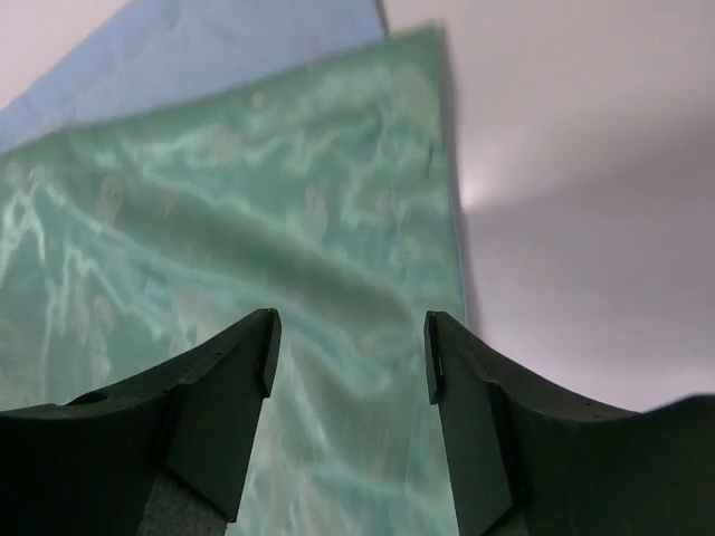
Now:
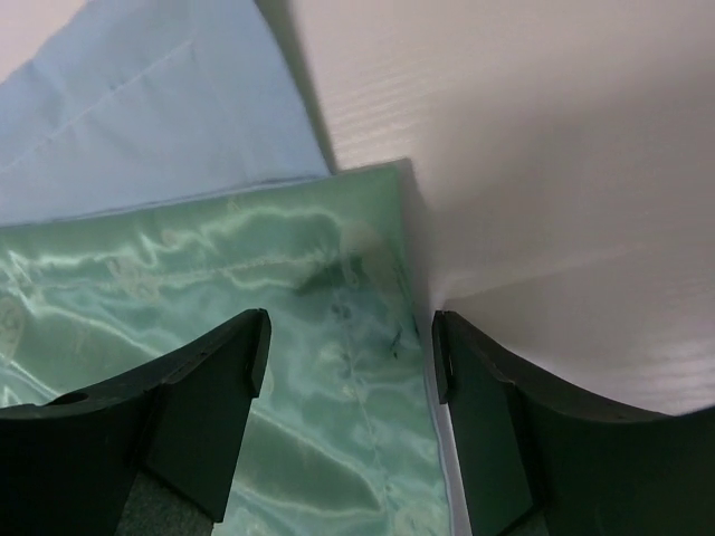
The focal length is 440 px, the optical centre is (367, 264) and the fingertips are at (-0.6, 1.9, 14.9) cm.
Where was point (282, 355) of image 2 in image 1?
[338, 192]
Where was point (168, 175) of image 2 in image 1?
[259, 58]
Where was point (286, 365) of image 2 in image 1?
[340, 201]
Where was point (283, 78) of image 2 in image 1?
out of view
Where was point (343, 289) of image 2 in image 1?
[390, 126]
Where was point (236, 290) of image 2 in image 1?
[306, 142]
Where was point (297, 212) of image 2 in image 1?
[358, 72]
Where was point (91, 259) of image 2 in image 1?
[189, 135]
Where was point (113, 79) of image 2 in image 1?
out of view
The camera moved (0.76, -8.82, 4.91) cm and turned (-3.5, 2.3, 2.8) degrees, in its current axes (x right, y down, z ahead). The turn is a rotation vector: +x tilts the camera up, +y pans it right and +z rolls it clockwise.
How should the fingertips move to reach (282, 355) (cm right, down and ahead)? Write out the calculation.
Match in image 1: (338, 192)
Lens distortion: small
Without the rotation = (338, 192) rotated by (3.5, -2.3, -2.8) degrees = (316, 166)
Shift in y = 166 - 355 = -189 px
Pixels from centre = 166 - 264 = -98 px
Depth = (focal length * move down - pixels from centre * move ahead) / shift = (440 * (-8.82) - (-98) * 4.91) / (-189) = (-3880.8 - (-481.18)) / (-189) = -3399.62 / (-189) = 18.0 cm
Right of the camera = (x - centre x) * depth / focal length = (282 - 367) * 18.0 / 440 = -3.5 cm
Down from the camera = (y - centre y) * depth / focal length = (355 - 264) * 18.0 / 440 = 3.7 cm
Offset = (right, down, depth) - fingertips = (-3.5, 3.7, 18.0) - (-0.6, 1.9, 14.9) = (-2.9, 1.8, 3.1) cm
Would closing now pinch that exact spot? no
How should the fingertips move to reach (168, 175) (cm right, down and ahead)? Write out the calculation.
Match in image 1: (259, 58)
Lens distortion: small
Without the rotation = (259, 58) rotated by (3.5, -2.3, -2.8) degrees = (225, 28)
Shift in y = 28 - 175 = -147 px
Pixels from centre = 28 - 264 = -236 px
Depth = (focal length * move down - pixels from centre * move ahead) / shift = (440 * (-8.82) - (-236) * 4.91) / (-147) = (-3880.8 - (-1158.76)) / (-147) = -2722.04 / (-147) = 18.5 cm
Right of the camera = (x - centre x) * depth / focal length = (168 - 367) * 18.5 / 440 = -8.4 cm
Down from the camera = (y - centre y) * depth / focal length = (175 - 264) * 18.5 / 440 = -3.7 cm
Offset = (right, down, depth) - fingertips = (-8.4, -3.7, 18.5) - (-0.6, 1.9, 14.9) = (-7.8, -5.6, 3.6) cm
Would closing now pinch that exact spot? no
